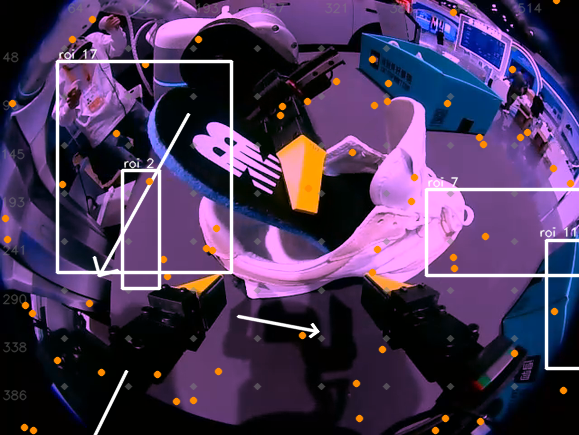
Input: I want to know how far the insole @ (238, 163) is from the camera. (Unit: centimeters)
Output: 7.9
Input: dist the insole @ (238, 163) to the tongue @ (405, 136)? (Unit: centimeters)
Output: 8.3
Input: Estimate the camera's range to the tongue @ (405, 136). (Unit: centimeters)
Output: 8.1
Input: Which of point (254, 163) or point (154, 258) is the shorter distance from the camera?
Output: point (254, 163)
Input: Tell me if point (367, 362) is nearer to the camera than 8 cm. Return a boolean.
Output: False
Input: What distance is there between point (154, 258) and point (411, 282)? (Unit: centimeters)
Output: 34.0
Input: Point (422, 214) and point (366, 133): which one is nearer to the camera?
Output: point (422, 214)
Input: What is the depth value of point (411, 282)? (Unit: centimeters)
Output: 18.0
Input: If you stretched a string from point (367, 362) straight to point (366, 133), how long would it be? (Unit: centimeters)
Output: 34.4
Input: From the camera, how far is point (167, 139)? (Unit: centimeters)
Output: 5.4
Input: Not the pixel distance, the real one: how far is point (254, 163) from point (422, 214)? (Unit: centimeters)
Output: 11.9
